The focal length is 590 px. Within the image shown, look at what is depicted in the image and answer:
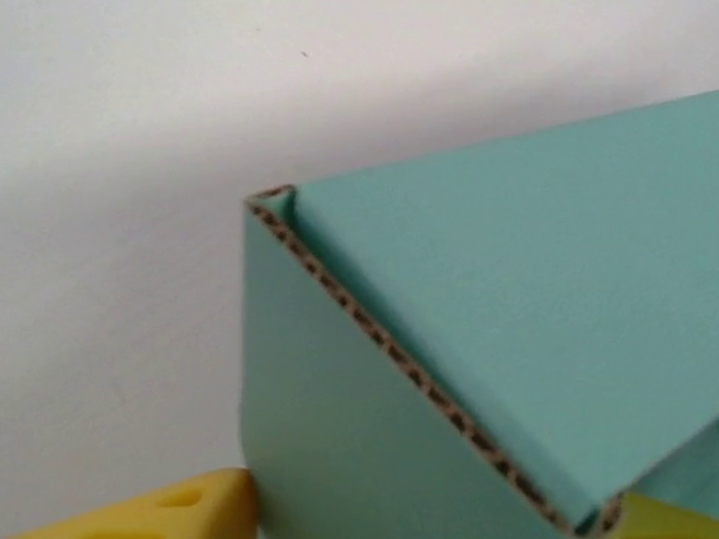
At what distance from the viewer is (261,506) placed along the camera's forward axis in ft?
0.303

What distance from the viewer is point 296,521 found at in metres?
0.084

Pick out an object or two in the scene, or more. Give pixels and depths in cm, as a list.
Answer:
- paper box (561, 325): 5.7 cm

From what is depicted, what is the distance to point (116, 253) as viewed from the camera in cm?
14.3

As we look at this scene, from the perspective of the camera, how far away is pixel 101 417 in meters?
0.127

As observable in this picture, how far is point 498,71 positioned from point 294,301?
19.1cm

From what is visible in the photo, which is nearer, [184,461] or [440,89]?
[184,461]

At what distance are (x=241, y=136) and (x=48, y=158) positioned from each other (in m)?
0.049

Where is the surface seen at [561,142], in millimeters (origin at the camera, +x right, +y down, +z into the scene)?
(26, -16, 75)

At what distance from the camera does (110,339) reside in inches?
5.30

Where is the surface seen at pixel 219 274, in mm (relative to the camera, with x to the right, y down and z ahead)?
(-35, 1, 150)

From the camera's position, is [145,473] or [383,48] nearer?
[145,473]

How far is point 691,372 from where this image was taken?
5.8 cm

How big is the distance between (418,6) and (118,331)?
0.532ft

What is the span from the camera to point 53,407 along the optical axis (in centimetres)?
12.5

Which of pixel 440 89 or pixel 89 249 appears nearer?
pixel 89 249

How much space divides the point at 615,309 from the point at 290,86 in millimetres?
146

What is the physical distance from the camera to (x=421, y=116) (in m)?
0.199
